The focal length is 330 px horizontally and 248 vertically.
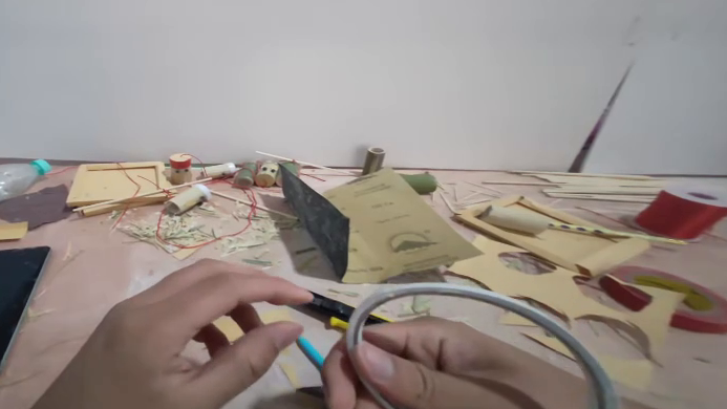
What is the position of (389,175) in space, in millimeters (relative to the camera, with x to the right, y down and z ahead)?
(33, -53, 508)

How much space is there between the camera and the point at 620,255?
1.682ft

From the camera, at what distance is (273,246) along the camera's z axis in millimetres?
385

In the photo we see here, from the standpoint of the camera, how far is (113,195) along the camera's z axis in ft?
1.227

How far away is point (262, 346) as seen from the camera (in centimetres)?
16.0

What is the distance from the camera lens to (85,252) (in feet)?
0.959

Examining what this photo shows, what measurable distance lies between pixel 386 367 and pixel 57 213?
419mm

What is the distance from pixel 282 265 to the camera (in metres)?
0.361

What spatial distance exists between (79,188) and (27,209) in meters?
0.077

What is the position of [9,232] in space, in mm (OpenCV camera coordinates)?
(-400, 57, 279)

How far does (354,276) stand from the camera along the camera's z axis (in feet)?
1.247

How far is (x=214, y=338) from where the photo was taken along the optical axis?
0.190m

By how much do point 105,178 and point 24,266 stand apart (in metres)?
0.216

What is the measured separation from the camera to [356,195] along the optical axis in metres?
0.489

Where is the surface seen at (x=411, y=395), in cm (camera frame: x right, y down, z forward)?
(1.6, 10.7, 18.0)

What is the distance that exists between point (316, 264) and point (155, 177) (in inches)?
11.16
